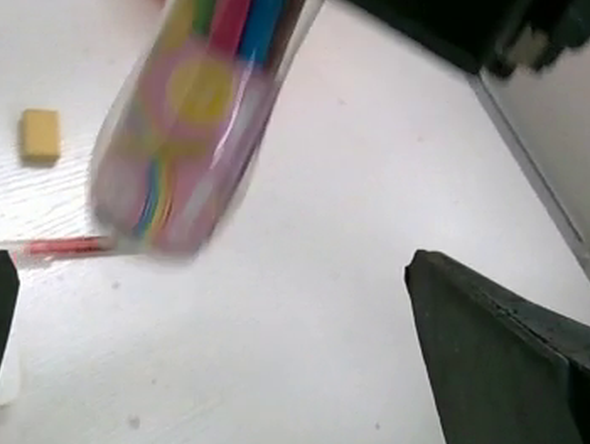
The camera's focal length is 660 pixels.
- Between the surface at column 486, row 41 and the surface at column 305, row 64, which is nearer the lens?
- the surface at column 486, row 41
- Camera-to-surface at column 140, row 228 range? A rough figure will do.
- 18 centimeters
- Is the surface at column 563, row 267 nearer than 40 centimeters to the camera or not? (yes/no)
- no
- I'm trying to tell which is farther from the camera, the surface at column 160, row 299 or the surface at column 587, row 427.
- the surface at column 160, row 299
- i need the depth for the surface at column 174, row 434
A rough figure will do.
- 39 centimeters
